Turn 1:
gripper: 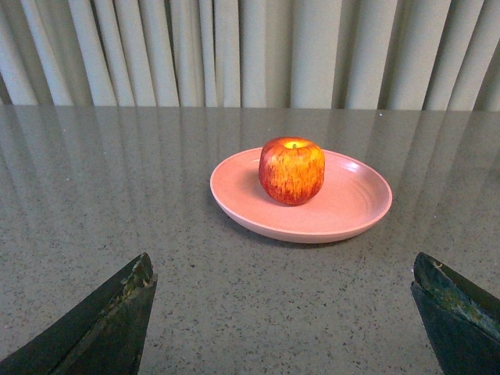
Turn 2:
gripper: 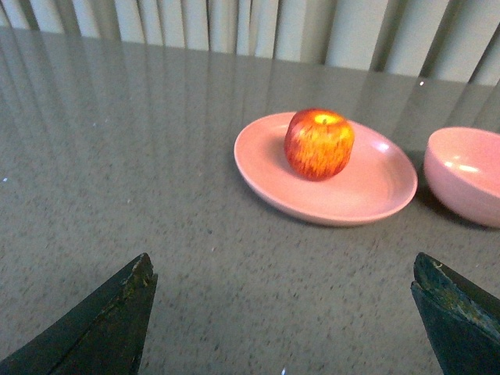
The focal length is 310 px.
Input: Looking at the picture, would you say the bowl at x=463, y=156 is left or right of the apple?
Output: right
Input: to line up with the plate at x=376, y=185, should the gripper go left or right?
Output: right
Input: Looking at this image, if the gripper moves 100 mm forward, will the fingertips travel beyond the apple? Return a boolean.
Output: false
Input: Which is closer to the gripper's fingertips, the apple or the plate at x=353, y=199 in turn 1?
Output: the apple
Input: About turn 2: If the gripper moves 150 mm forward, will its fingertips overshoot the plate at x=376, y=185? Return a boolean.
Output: false
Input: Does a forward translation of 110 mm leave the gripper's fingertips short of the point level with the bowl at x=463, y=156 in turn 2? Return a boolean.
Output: true
